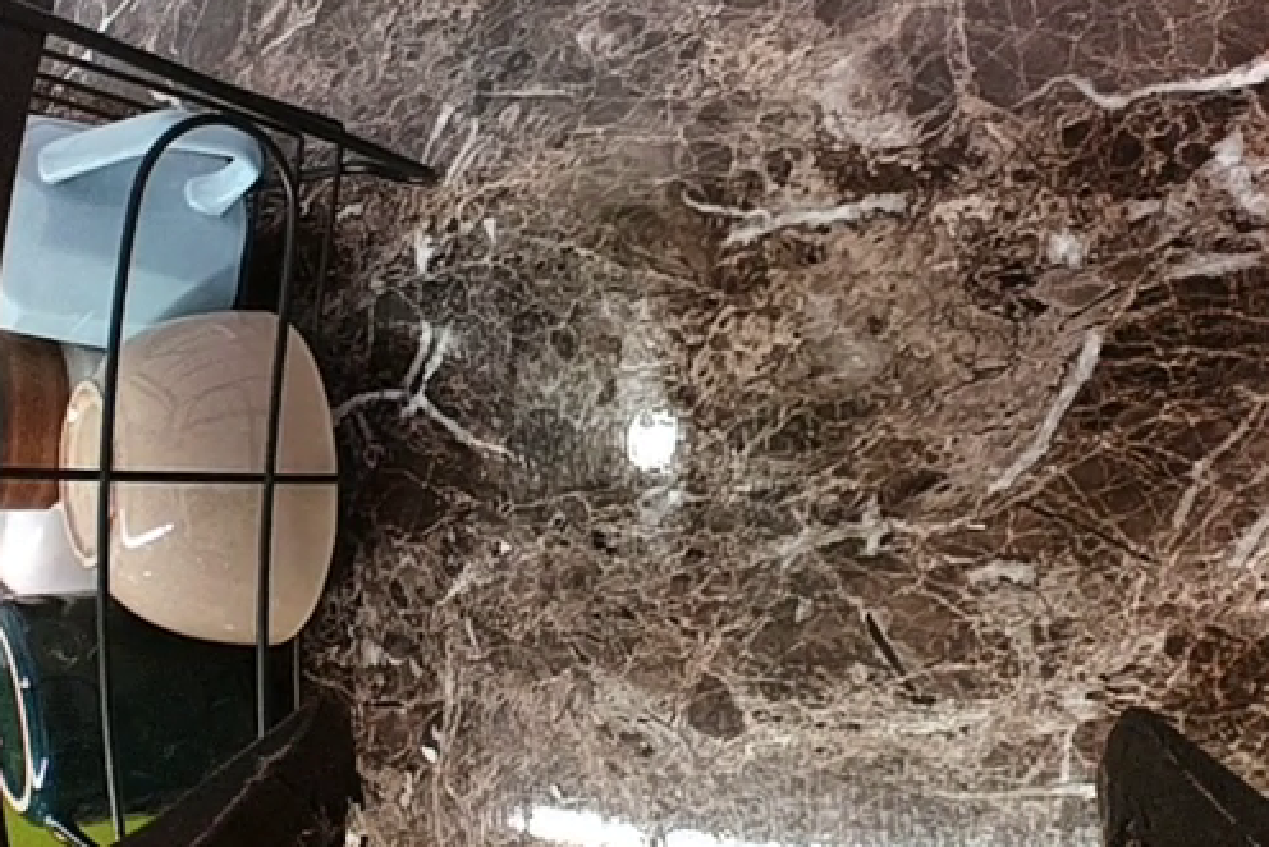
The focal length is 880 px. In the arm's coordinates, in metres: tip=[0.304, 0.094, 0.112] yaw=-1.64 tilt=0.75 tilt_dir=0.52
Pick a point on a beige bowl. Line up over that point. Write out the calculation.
Beige bowl: pixel (195, 377)
Going straight down, the gripper lands at: (944, 622)
Offset right in the picture ~ -0.198 m
Offset up in the picture ~ 0.057 m
Picture right, in the arm's axes = (cos(yaw), sin(yaw)) = (cos(-1.64), sin(-1.64)) = (-0.069, -0.998)
Picture up, in the arm's axes = (-sin(yaw), cos(yaw)) = (0.998, -0.069)
Move = offset right * picture right + offset up * picture up = -0.198 * (-0.069, -0.998) + 0.057 * (0.998, -0.069) = (0.071, 0.194) m
New position = tip + move = (0.304, 0.094) + (0.071, 0.194) = (0.375, 0.288) m
Length of the move = sqrt(0.071**2 + 0.194**2) = 0.207 m
Already lined up (within 0.02 m)? 0.207 >= 0.02, so no
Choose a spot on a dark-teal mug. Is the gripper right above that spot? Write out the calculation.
Dark-teal mug: pixel (182, 694)
Going straight down, the gripper lands at: (944, 622)
Offset right in the picture ~ -0.235 m
Offset up in the picture ~ -0.048 m
Picture right, in the arm's axes = (cos(yaw), sin(yaw)) = (cos(-1.64), sin(-1.64)) = (-0.069, -0.998)
Picture up, in the arm's axes = (-sin(yaw), cos(yaw)) = (0.998, -0.069)
Move = offset right * picture right + offset up * picture up = -0.235 * (-0.069, -0.998) + (-0.048) * (0.998, -0.069) = (-0.032, 0.238) m
New position = tip + move = (0.304, 0.094) + (-0.032, 0.238) = (0.272, 0.332) m
Length of the move = sqrt((-0.032)**2 + 0.238**2) = 0.240 m
Lined up (within 0.02 m)? 0.240 >= 0.02, so no
